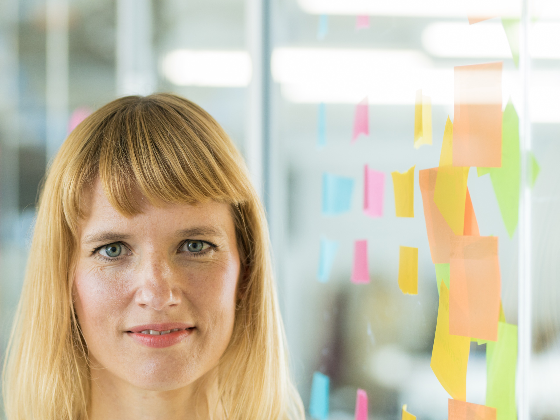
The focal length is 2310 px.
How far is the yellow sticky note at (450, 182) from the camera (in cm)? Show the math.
Opposite edges: (448, 116), (461, 234)
Physical size ≈ 8.7 cm
Size in pixels = √((461 − 448)² + (234 − 116)²) = 119 px
Distance from the camera = focal length × physical size / size in pixels = 2310 × 8.7 / 119 = 168.9 cm
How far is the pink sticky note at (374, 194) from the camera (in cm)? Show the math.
Opposite edges: (374, 169), (373, 217)
Physical size ≈ 3.9 cm
Size in pixels = √((374 − 373)² + (217 − 169)²) = 48 px
Distance from the camera = focal length × physical size / size in pixels = 2310 × 3.9 / 48 = 187.7 cm
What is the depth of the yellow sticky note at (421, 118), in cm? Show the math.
Opposite edges: (420, 89), (420, 146)
Physical size ≈ 4.4 cm
Size in pixels = 146 − 89 = 57 px
Distance from the camera = focal length × physical size / size in pixels = 2310 × 4.4 / 57 = 178.3 cm
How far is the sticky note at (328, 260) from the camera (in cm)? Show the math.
Opposite edges: (330, 239), (319, 281)
Physical size ≈ 3.8 cm
Size in pixels = √((330 − 319)² + (281 − 239)²) = 43 px
Distance from the camera = focal length × physical size / size in pixels = 2310 × 3.8 / 43 = 204.1 cm
